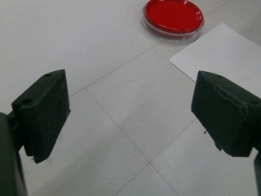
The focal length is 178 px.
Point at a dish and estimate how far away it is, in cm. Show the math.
Position in the image: (173, 16)
Opposite edges: (144, 19), (203, 19)
Size in pixels = 203 − 144 = 59 px
True size ≈ 7.6 cm
Distance from the camera = focal length × true size ÷ size in pixels = 178 × 7.6 ÷ 59 = 22.9 cm
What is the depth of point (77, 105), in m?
0.17
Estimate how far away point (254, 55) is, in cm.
21.3
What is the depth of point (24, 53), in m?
0.20
